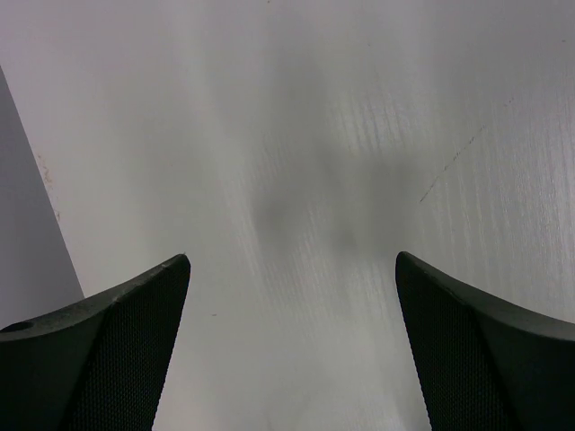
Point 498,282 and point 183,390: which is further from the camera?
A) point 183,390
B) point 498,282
A) point 183,390
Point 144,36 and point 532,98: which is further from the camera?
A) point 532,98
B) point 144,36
B) point 144,36
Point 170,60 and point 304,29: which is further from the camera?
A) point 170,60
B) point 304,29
A) point 170,60
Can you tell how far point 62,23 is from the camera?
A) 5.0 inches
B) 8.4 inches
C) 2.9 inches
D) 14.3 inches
B) 8.4 inches
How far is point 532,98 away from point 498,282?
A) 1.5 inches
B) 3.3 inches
B) 3.3 inches
